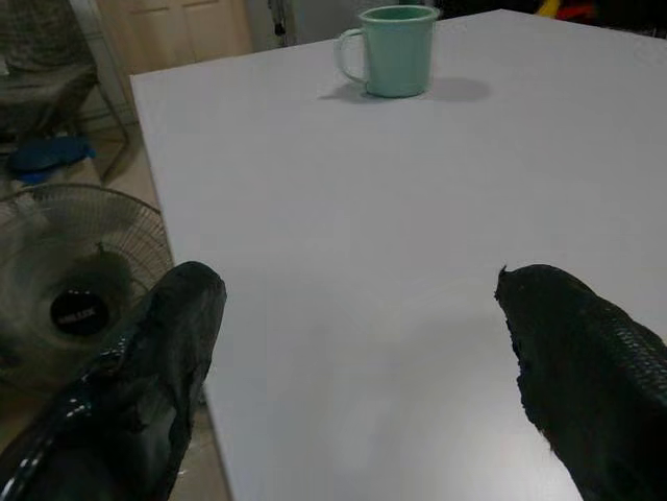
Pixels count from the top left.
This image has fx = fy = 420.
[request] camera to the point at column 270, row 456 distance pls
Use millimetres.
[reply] 163 millimetres
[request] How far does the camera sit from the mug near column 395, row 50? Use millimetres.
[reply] 423 millimetres
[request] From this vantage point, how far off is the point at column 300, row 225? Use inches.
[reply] 10.8 inches
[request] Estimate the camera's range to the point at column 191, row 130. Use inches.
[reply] 16.4 inches
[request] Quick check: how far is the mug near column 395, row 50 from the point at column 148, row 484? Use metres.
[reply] 0.437 metres
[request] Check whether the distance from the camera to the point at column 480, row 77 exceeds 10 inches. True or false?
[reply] true
